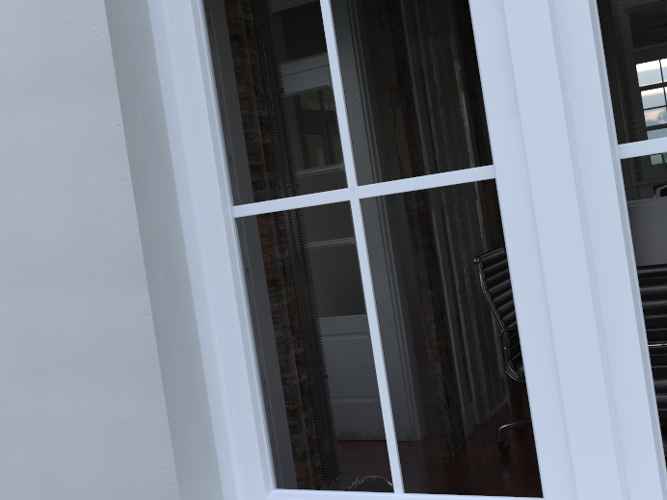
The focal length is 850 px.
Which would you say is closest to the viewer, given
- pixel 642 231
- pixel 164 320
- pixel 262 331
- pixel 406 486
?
pixel 164 320

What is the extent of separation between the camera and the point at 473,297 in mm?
5124

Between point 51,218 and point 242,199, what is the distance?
3.95 ft

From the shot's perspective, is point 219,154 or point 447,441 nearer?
point 219,154

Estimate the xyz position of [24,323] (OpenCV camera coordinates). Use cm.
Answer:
(-77, 18, 213)

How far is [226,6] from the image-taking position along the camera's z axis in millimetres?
3248

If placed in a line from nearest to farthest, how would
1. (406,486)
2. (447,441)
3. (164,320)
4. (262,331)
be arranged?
(164,320) < (262,331) < (406,486) < (447,441)

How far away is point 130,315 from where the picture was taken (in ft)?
6.43

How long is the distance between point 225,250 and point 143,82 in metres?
0.36

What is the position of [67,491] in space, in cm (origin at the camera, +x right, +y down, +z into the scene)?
(-65, 59, 212)

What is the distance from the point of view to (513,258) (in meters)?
1.40

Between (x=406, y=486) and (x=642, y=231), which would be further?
(x=406, y=486)

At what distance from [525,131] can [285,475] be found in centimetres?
223

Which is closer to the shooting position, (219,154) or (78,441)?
(219,154)

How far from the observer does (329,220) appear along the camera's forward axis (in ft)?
16.3

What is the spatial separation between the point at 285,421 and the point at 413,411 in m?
1.72

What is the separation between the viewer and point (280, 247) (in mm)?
3377

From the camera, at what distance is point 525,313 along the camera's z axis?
140cm

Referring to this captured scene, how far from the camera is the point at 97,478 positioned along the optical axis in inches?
81.4

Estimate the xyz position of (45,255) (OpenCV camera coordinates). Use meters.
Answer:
(-0.70, 0.01, 2.07)

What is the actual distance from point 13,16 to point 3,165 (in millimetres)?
363

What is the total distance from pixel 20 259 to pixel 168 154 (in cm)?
66

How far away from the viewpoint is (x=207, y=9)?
3.14 meters
